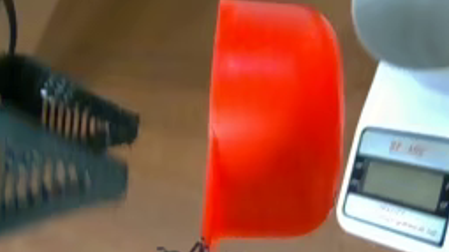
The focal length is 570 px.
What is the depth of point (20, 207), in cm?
22.1
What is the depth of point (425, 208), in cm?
30.1
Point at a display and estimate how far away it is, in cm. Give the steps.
Location: (409, 185)
Opposite edges: (365, 174), (439, 192)
Apparent span = √((439 − 365)² + (192 − 174)²) = 76 px
Actual span ≈ 4.5 cm
Distance = focal length × actual span / apparent span = 570 × 4.5 / 76 = 33.8 cm
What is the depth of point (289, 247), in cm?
37.9
